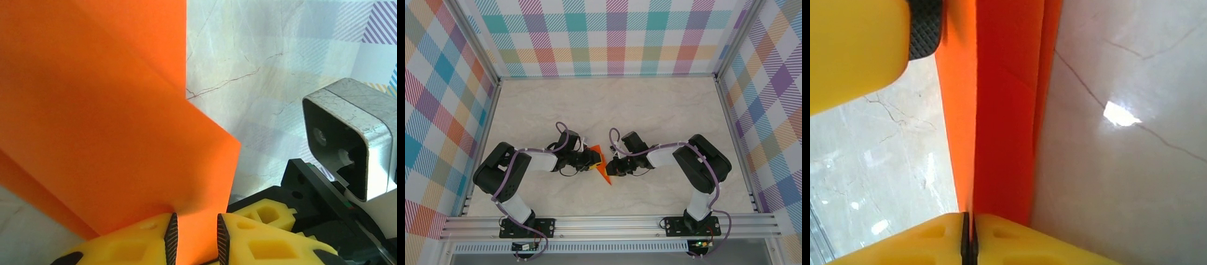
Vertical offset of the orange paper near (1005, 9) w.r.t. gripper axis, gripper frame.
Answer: Up by 5.6 cm.
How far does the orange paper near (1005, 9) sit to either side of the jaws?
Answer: Right by 0.7 cm.
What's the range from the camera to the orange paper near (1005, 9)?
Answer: ~7.1 cm.
